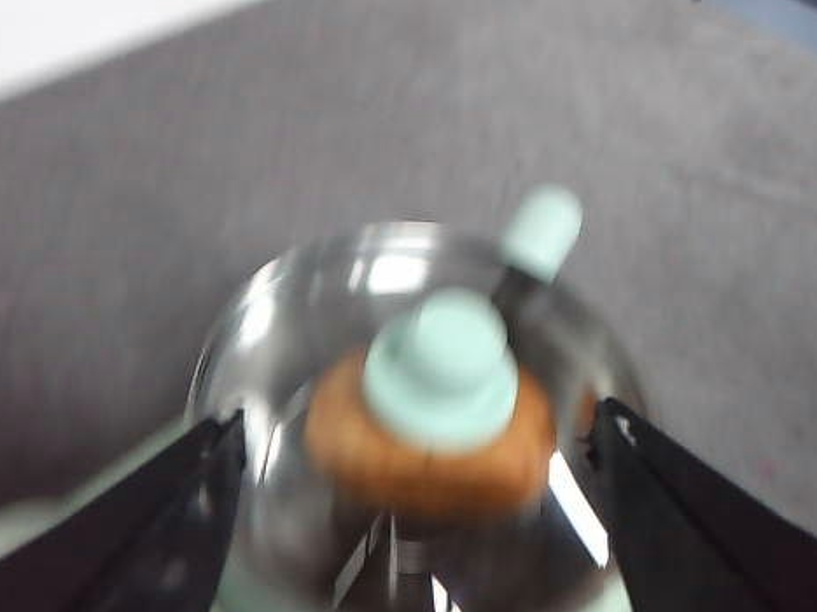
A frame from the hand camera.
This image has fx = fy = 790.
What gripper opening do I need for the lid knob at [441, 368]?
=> 4.8 cm
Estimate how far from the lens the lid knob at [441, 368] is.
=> 23.0 cm
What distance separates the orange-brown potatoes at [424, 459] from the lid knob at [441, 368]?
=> 4.0 cm
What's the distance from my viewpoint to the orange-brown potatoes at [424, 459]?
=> 25.3 cm
